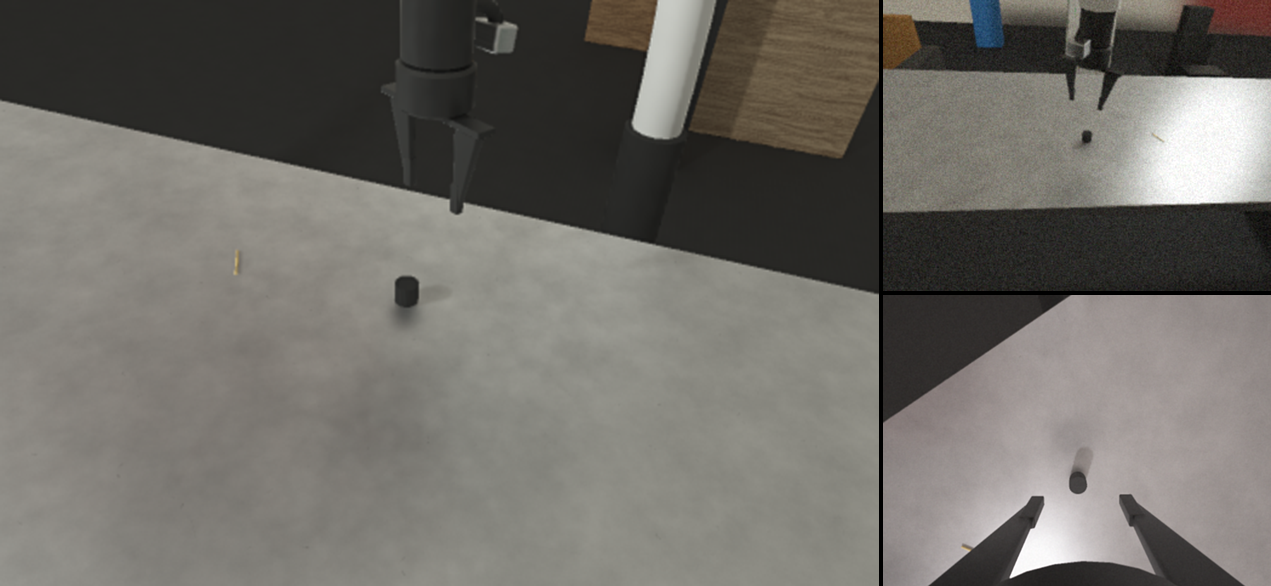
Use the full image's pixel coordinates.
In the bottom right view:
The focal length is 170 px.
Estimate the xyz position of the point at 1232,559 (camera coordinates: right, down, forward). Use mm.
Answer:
(260, 199, 273)

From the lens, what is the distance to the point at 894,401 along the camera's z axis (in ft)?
3.132

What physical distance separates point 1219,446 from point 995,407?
32.2cm

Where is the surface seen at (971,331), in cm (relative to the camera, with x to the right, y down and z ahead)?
(-54.7, -56.2, 91.6)

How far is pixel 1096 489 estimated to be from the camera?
249 mm

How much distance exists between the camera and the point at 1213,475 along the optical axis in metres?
0.251

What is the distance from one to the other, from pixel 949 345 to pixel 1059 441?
3.478ft

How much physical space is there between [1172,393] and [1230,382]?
0.084 metres

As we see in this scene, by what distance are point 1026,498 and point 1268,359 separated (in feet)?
1.281

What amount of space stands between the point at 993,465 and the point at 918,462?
99mm

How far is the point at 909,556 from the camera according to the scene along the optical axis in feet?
0.836

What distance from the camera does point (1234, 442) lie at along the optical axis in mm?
245

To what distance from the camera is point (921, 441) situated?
0.762 ft

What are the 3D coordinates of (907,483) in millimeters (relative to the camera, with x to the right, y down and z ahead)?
(-231, 59, 240)

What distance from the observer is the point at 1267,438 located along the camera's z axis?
0.804ft

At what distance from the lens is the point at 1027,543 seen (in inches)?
10.14

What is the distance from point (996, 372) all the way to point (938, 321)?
1.048 metres

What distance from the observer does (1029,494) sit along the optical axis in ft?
0.810
